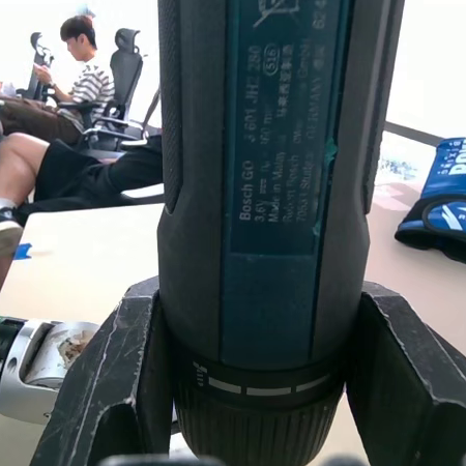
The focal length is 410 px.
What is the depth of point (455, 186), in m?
0.563
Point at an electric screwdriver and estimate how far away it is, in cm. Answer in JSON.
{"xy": [269, 175], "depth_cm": 5.9}
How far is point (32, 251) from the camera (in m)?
0.501
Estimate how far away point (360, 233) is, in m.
0.065
